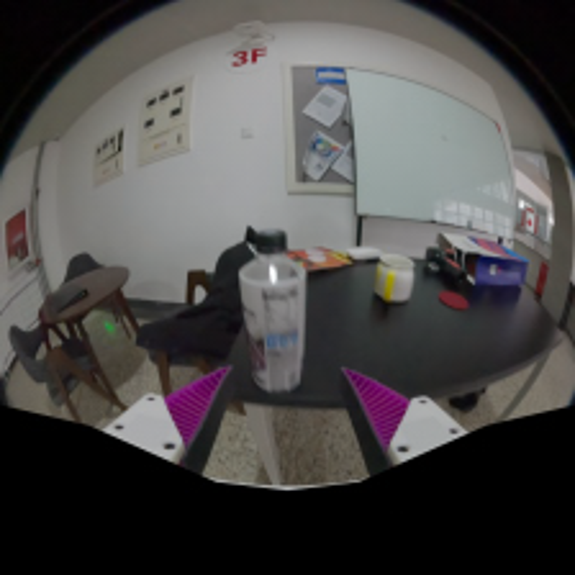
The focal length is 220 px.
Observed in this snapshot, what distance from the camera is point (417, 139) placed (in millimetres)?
799

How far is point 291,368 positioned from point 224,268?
0.71 m

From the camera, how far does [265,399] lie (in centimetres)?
25.8

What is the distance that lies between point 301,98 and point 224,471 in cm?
210.8

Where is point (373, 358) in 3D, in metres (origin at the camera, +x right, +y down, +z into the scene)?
(0.129, 0.108, 0.310)

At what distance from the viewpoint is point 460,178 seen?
0.82m

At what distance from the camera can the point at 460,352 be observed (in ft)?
0.94

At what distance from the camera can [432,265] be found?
2.111ft

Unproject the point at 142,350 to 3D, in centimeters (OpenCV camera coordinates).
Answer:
(-116.6, 51.1, 146.8)

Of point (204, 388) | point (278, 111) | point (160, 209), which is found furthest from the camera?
point (160, 209)

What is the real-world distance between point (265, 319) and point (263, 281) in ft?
0.13

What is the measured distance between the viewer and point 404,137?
0.81 metres

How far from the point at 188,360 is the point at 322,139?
1.42 m

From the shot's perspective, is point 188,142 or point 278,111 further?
point 188,142

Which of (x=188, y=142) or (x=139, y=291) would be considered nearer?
(x=188, y=142)

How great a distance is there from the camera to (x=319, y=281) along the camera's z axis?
56.6 centimetres

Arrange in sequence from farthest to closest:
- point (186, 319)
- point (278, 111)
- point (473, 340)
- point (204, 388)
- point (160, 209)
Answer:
point (160, 209) → point (278, 111) → point (186, 319) → point (473, 340) → point (204, 388)

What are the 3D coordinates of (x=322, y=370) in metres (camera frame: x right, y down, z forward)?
(0.047, 0.117, 0.294)

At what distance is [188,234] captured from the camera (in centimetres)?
157.6

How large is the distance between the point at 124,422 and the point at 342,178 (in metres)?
1.49

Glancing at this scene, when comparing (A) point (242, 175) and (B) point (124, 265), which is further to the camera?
(B) point (124, 265)

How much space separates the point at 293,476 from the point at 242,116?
205.3 cm

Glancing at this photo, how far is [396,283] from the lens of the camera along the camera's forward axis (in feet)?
1.42
